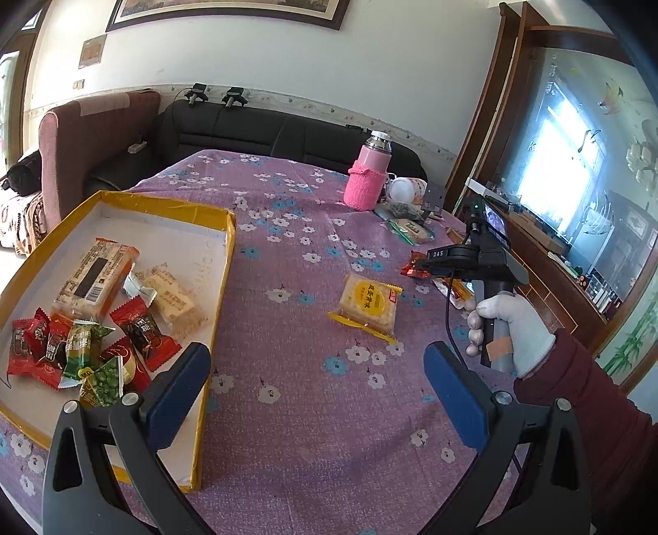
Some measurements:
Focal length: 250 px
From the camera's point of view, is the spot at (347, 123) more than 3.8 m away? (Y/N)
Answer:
N.
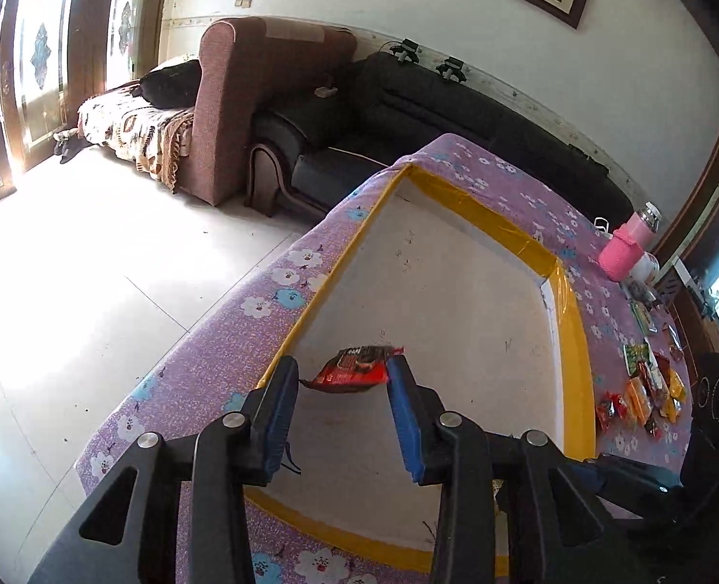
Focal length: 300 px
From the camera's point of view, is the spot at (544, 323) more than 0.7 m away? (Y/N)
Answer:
N.
